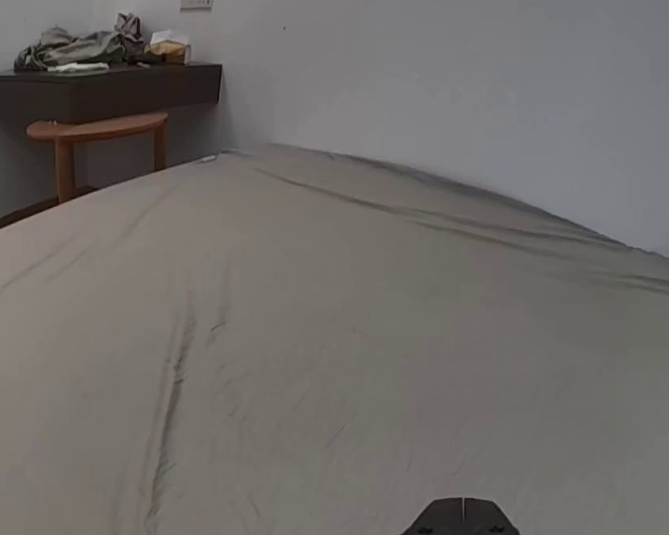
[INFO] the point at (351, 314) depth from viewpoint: 658 mm
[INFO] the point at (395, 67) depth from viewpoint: 1283 mm
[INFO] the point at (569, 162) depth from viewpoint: 1114 mm
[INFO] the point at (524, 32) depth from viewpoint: 1063 mm
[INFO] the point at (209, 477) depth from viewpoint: 393 mm
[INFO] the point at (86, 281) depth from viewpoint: 680 mm
